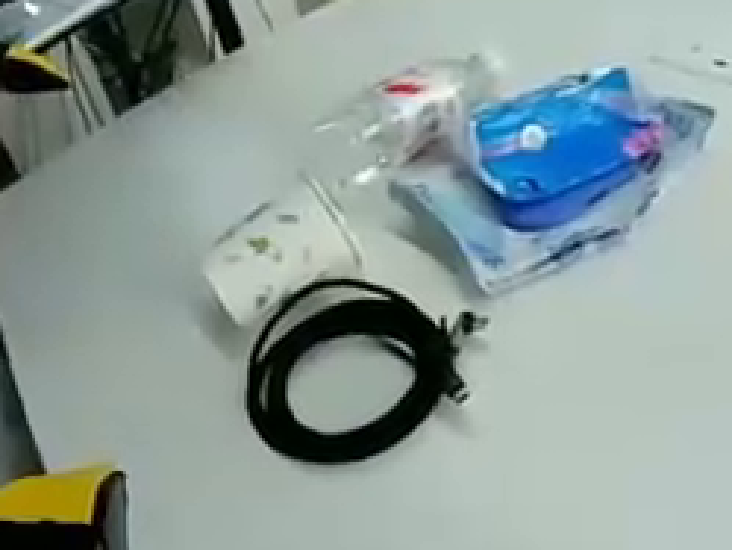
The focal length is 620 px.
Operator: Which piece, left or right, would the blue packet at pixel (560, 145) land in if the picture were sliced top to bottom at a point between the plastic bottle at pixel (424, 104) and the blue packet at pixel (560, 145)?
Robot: Right.
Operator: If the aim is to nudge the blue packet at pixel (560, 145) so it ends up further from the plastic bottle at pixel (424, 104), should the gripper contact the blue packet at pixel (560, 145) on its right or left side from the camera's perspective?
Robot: Left.
